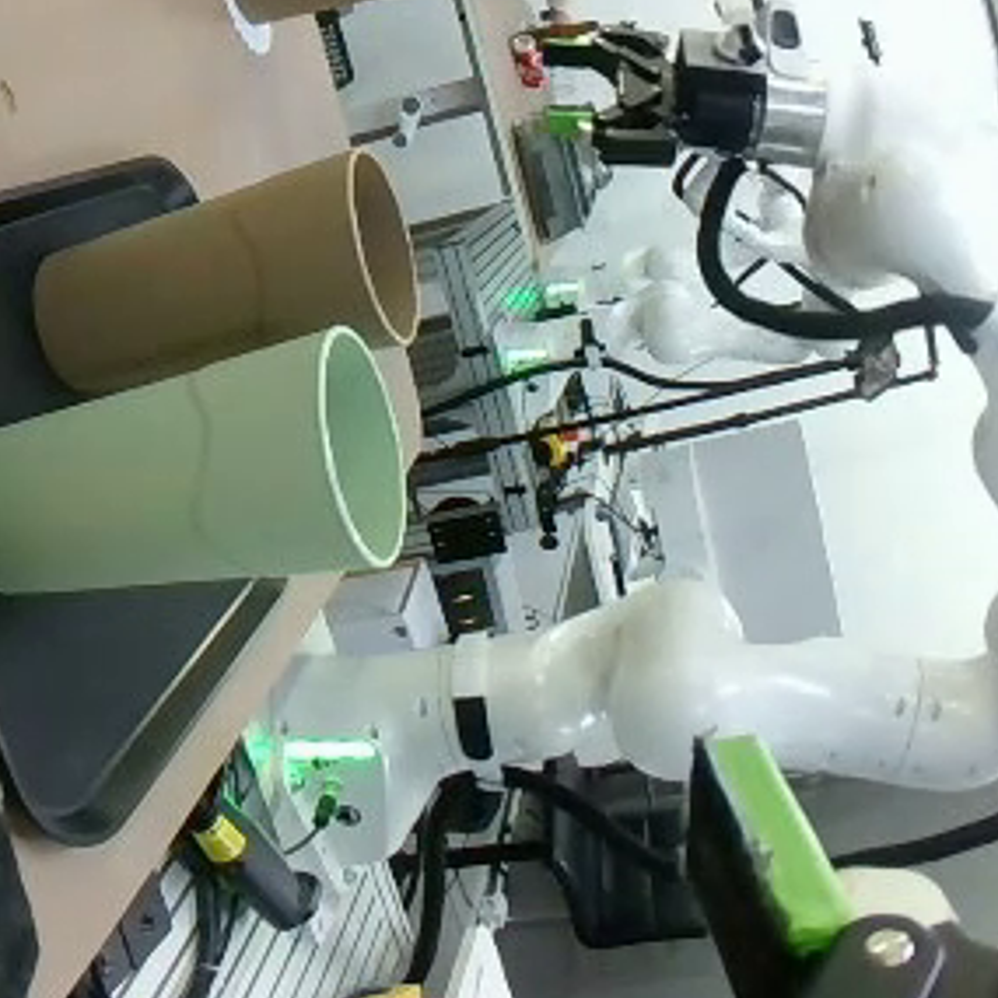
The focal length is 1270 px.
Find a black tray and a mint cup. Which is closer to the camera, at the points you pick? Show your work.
Black tray: pixel (89, 684), depth ≈ 52.8 cm
Mint cup: pixel (236, 467), depth ≈ 40.7 cm
Comparison: 40.7 < 52.8
Closer: mint cup
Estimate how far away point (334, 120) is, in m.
1.200
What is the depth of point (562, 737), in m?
0.912
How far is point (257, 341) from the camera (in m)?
0.508
